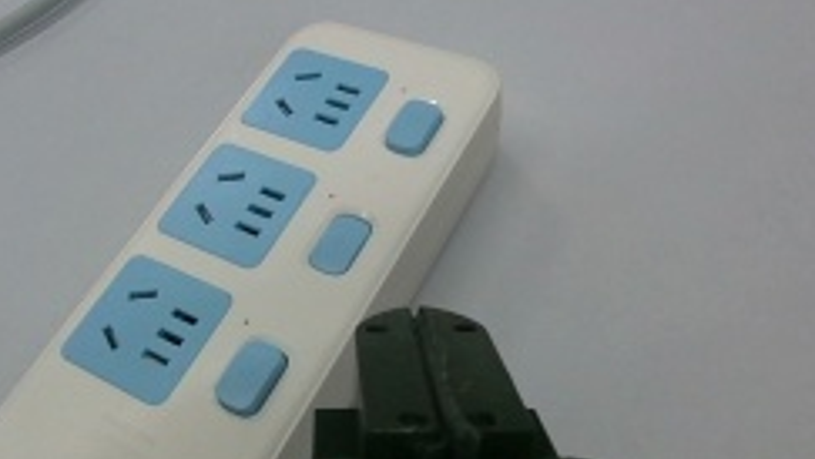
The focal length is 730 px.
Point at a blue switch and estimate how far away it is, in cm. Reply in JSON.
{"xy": [253, 373], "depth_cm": 17.2}
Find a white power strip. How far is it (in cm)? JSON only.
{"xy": [149, 420], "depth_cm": 17.2}
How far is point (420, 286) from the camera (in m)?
0.214
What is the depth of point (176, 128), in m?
0.261
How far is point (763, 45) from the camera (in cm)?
24.2
